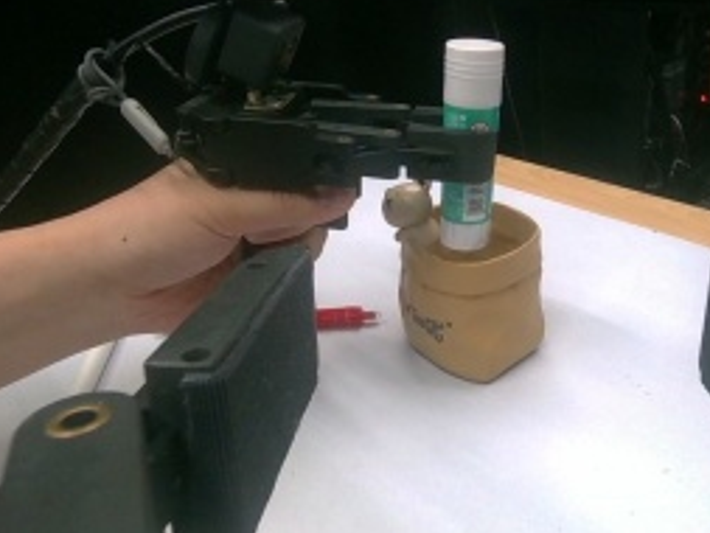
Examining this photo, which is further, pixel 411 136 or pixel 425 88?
pixel 425 88

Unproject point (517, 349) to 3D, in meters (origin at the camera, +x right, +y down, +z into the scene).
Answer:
(0.089, 0.045, 0.324)

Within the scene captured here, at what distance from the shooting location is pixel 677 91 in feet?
5.905

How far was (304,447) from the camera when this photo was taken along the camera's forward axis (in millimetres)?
311

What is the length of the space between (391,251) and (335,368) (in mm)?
144

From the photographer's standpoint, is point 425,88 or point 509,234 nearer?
point 509,234

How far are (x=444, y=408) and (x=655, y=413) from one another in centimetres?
10.6

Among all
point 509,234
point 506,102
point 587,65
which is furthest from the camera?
point 506,102

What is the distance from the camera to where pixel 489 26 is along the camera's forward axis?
1.505 meters

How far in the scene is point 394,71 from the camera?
1.506 metres

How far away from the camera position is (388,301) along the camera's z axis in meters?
0.418

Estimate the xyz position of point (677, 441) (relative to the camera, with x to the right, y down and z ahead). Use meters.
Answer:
(0.151, 0.083, 0.269)

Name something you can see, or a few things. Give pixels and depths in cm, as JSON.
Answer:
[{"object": "tan cup", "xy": [475, 295], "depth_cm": 30.1}]

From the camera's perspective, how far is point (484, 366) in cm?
32.0

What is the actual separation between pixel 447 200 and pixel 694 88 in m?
2.010

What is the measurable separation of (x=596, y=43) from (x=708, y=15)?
714mm

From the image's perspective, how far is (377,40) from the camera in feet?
4.766

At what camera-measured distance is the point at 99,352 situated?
405 millimetres
